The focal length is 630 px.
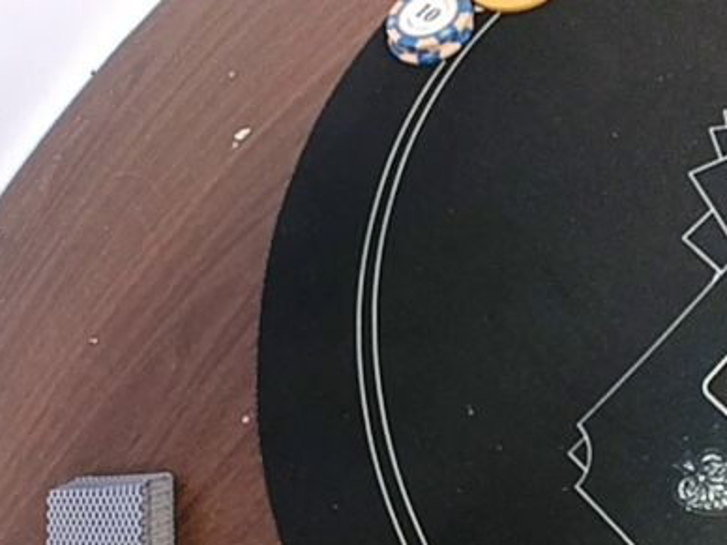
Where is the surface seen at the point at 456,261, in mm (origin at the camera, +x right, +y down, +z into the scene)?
(34, -4, 228)

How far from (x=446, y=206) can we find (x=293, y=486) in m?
0.119

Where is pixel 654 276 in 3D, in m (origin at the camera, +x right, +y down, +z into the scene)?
(0.096, 0.000, 0.193)

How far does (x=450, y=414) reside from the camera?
0.678ft

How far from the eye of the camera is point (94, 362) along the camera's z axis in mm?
297

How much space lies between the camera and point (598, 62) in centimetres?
23.4

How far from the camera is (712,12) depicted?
22.0 centimetres

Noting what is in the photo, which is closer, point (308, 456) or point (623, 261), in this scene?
point (623, 261)

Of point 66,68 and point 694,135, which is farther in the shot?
point 66,68

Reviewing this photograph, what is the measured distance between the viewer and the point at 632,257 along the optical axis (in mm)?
199

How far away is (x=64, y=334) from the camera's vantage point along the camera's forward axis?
0.316 m

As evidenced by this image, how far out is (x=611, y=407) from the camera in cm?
18.4

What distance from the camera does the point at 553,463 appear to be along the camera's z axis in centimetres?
18.6

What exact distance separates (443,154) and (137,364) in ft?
0.548

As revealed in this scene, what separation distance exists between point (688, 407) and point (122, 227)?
11.12 inches

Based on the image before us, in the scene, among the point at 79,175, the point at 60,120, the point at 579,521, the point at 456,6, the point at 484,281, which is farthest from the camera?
the point at 60,120

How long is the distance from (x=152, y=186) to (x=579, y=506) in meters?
0.261

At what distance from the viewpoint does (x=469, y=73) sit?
0.258 meters

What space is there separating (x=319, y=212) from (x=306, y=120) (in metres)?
0.054

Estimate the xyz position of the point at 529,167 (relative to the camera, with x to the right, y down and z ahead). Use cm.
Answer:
(6.1, -4.0, 22.9)

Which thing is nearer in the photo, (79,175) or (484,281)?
(484,281)

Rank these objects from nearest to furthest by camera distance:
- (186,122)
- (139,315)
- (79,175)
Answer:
1. (139,315)
2. (186,122)
3. (79,175)

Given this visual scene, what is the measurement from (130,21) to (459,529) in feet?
1.317
